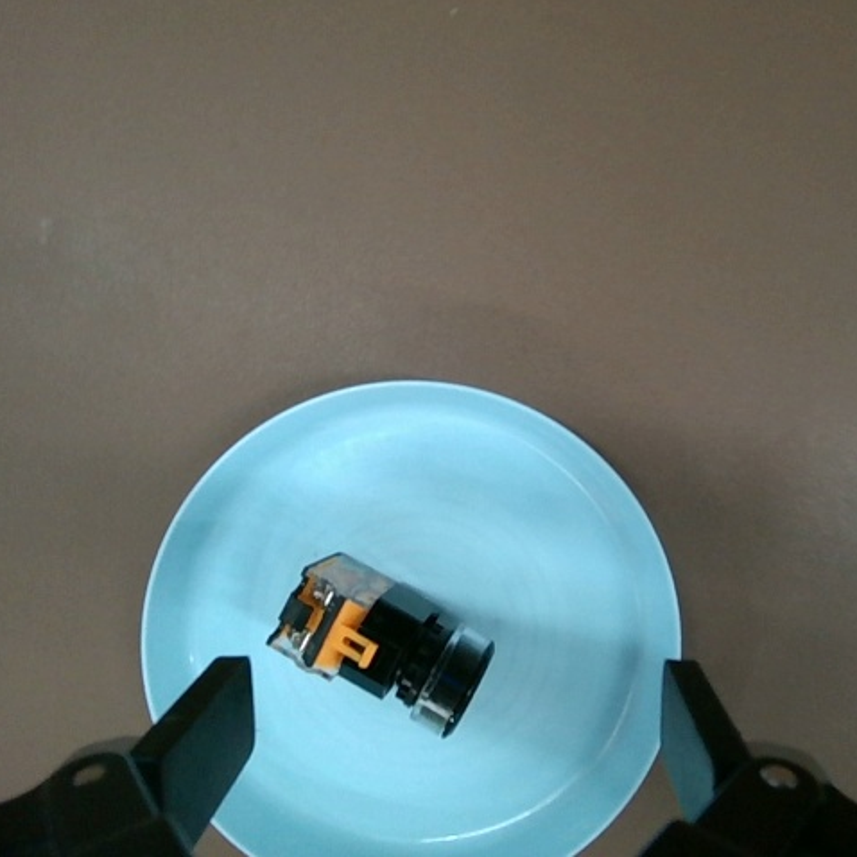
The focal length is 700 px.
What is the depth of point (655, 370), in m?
0.255
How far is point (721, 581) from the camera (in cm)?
25.9
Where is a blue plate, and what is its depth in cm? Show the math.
Pixel: (445, 484)
Endpoints: (144, 619), (678, 619)
Size in pixels = 678 - 144 = 534 px
Physical size ≈ 18.7 cm
Distance from the camera = focal length · physical size / size in pixels = 700 · 18.7 / 534 = 24.5 cm
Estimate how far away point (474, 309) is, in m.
0.252
